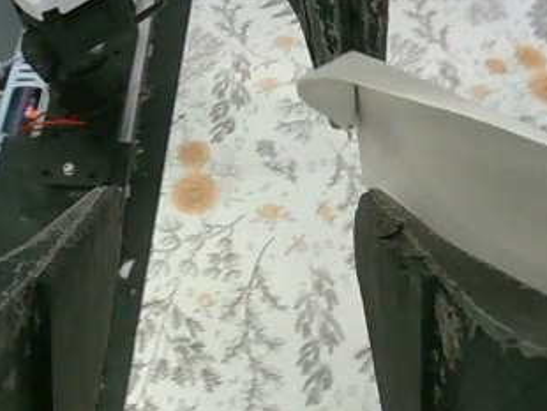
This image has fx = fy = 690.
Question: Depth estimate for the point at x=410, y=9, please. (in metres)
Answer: It's roughly 0.711 m from the lens.

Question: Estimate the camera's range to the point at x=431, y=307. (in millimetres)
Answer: The point at x=431, y=307 sits about 94 mm away.

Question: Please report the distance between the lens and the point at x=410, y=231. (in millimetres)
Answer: That's 118 mm.

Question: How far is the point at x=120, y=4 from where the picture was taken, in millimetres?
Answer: Roughly 524 mm from the viewpoint.

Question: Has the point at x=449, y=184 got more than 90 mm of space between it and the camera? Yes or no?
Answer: Yes

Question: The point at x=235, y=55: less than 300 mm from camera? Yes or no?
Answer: No

